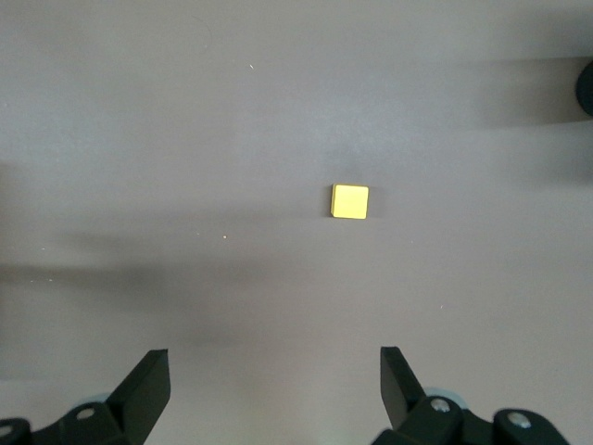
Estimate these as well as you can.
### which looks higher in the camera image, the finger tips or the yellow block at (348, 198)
the yellow block at (348, 198)

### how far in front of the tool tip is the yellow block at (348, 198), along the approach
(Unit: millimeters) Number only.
386

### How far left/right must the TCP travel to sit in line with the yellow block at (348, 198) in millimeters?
right 90

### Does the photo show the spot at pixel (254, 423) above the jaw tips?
no

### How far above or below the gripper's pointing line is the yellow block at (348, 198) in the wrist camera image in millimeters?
up 53

